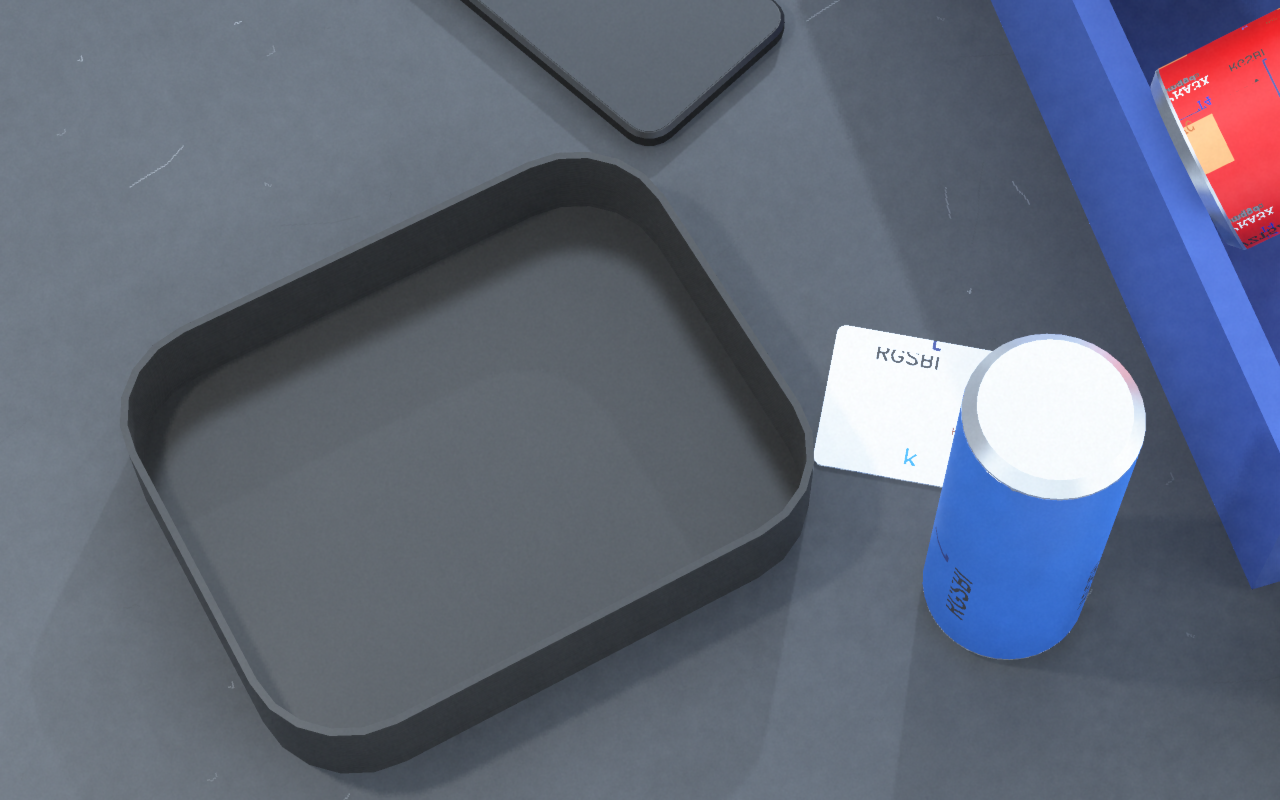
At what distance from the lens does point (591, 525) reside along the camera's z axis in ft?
3.069

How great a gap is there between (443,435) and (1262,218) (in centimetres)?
27.9

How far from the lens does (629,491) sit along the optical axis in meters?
0.941

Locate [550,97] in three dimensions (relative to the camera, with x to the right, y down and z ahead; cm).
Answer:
(-3.2, -10.9, 101.4)

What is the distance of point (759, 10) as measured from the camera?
102.0 cm

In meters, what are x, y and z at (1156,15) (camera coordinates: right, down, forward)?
(0.188, -0.140, 1.025)

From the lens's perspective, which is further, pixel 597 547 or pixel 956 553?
pixel 597 547

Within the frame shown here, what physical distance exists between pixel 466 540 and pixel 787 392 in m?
0.117

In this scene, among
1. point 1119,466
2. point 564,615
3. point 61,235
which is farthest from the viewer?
point 61,235

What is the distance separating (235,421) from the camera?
95.3 cm

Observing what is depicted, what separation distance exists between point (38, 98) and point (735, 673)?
1.086 ft

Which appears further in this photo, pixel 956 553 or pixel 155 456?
pixel 155 456

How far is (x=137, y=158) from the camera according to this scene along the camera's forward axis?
1.002 m

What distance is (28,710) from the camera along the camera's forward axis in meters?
0.910

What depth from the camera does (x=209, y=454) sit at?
3.107ft

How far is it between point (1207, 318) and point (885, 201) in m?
0.142

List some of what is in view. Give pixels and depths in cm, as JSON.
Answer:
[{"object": "can", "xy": [1030, 493], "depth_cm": 80.1}]

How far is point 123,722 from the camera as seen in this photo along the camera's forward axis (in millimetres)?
908
